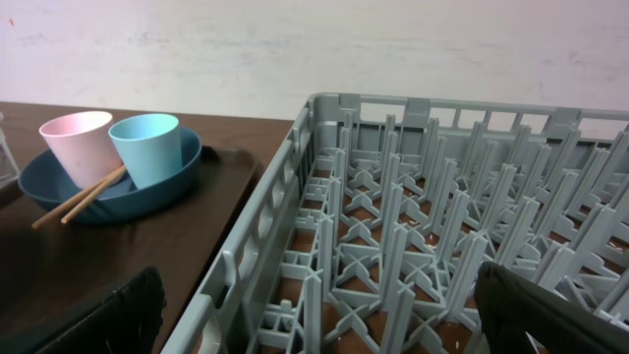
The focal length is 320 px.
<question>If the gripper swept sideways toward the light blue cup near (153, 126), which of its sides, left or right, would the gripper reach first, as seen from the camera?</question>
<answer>right</answer>
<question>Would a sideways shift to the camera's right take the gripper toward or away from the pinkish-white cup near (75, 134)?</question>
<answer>away from</answer>
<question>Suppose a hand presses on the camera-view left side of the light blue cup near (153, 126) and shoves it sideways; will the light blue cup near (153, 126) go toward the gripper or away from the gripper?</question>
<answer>toward the gripper</answer>
